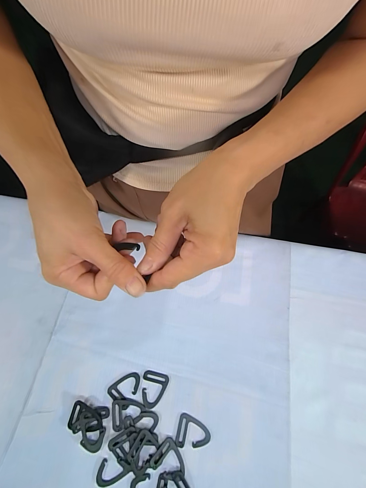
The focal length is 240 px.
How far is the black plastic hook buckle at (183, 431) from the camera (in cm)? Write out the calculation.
Endpoints: (175, 436), (210, 436)
True span ≈ 4.6 cm
Span in pixels = 210 - 175 = 35 px
Depth = focal length × true span / span in pixels = 240 × 4.6 / 35 = 31.5 cm
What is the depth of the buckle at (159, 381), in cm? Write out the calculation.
Endpoints: (150, 370), (150, 409)
True span ≈ 5.4 cm
Span in pixels = 409 - 370 = 39 px
Depth = focal length × true span / span in pixels = 240 × 5.4 / 39 = 33.2 cm
